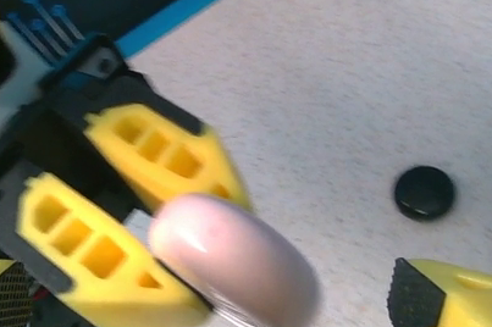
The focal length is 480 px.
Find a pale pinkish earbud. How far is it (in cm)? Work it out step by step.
Position in the image: (236, 260)
Edge pixels: (170, 202), (307, 326)
Size in the image = √((307 − 170)² + (326 − 202)²) = 185 px
Real size ≈ 4.6 cm
Distance from the camera = focal length × real size / size in the image = 480 × 4.6 / 185 = 11.9 cm
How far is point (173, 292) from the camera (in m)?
0.125
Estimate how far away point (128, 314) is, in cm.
12.9
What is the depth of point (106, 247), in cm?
13.7
